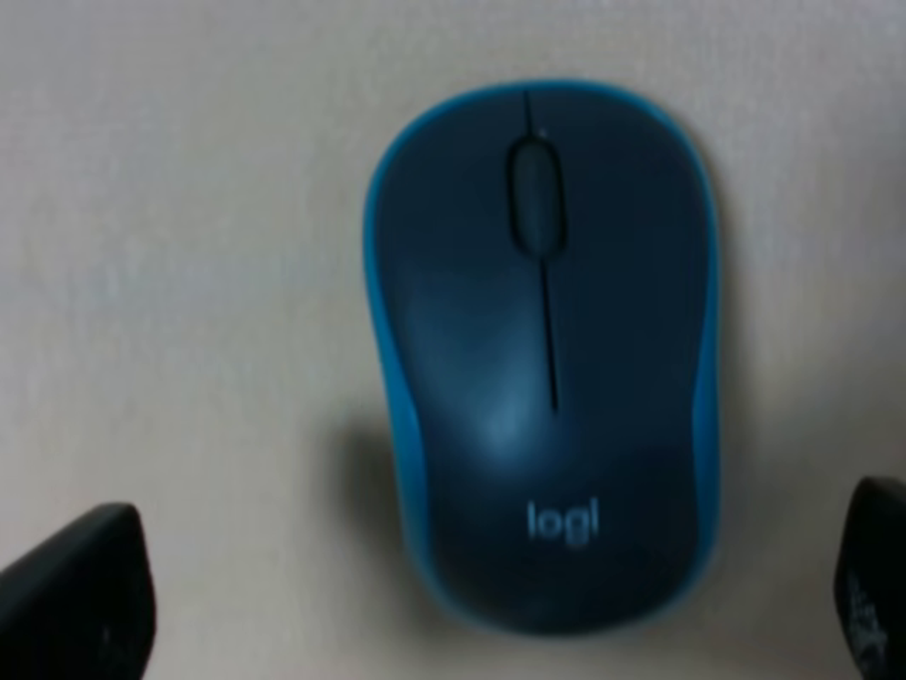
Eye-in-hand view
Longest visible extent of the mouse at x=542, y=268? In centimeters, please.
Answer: 9.1 cm
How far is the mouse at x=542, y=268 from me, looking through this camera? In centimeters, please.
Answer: 13.4 cm
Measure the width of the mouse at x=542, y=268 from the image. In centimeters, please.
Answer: 5.4 cm
